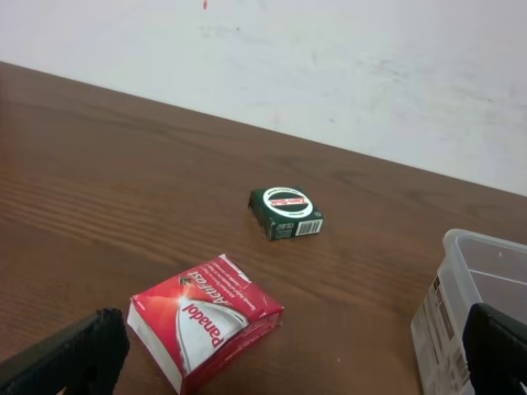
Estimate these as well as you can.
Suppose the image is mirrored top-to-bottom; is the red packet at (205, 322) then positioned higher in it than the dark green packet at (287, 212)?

yes

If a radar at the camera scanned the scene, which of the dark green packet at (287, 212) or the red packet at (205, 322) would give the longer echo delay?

the dark green packet

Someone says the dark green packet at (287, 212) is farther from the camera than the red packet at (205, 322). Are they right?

yes

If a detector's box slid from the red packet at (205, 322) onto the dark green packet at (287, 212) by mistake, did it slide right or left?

right

